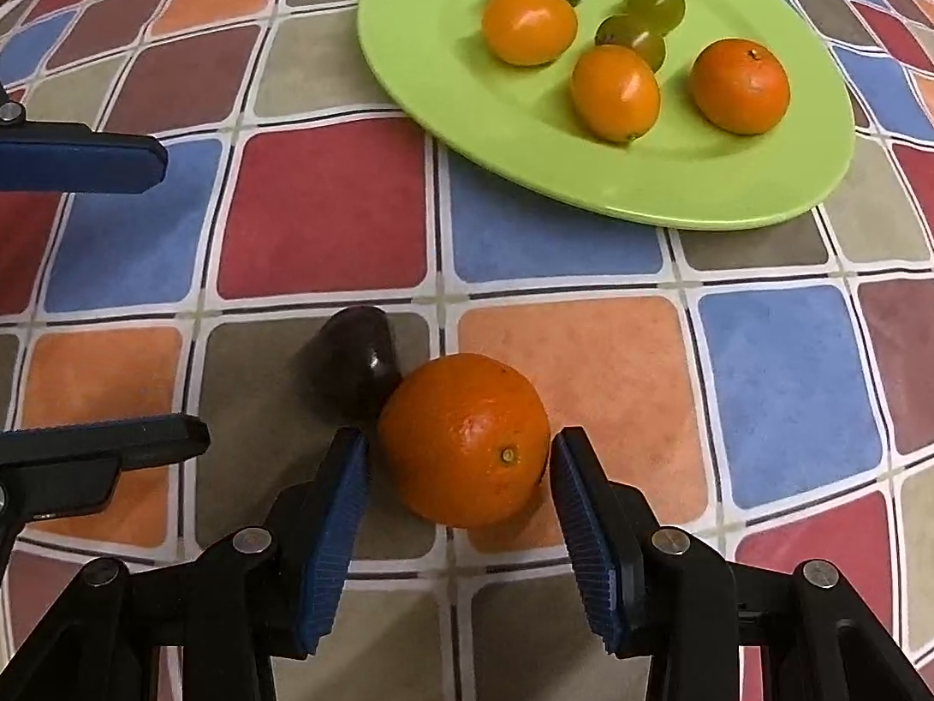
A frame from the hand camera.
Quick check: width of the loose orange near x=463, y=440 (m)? Around 0.037 metres, I'd say.
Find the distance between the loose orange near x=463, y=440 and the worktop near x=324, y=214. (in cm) The distance is about 9.4 centimetres.
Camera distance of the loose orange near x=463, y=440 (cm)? Around 10.5 centimetres.
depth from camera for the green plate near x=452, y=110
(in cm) Around 16.4 centimetres.
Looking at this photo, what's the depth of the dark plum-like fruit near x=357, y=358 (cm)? Maybe 12.4 centimetres.
